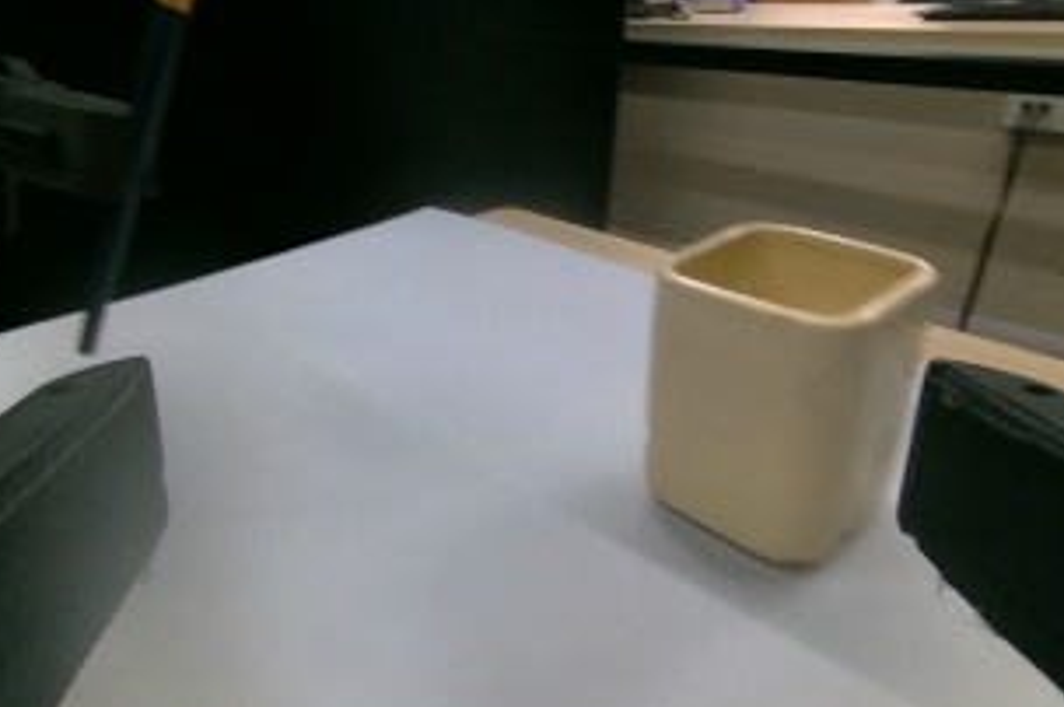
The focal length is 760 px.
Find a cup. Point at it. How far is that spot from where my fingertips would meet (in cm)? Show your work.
Where the fingertips would meet: at (520, 374), depth ~ 11.2 cm
Cup: at (810, 414), depth ~ 25.9 cm
Forward = object depth - fingertip depth = 25.9 - 11.2 = 14.7 cm
Right of the fingertips ~ 11.1 cm
Down from the fingertips ~ 2.2 cm
Total distance = sqrt(forward**2 + right**2 + down**2) = sqrt(14.7**2 + 11.1**2 + 2.2**2) = 18.6 cm
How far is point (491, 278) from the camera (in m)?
0.579
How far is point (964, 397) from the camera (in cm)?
7.4
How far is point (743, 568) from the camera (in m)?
0.299
